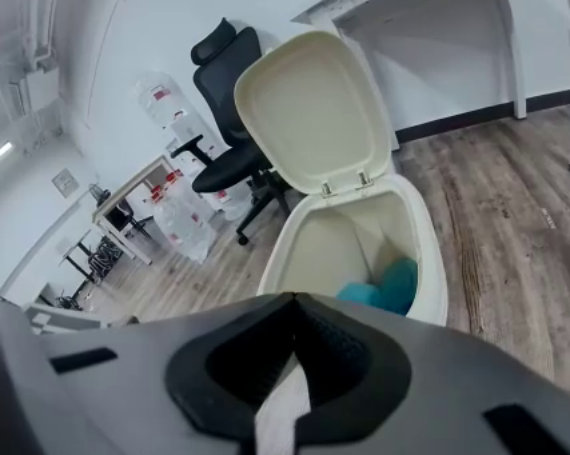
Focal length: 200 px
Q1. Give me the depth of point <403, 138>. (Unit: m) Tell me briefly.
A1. The depth is 0.967 m.

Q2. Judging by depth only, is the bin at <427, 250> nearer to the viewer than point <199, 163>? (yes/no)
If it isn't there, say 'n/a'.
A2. Yes

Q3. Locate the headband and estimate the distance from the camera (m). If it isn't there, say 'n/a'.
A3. n/a

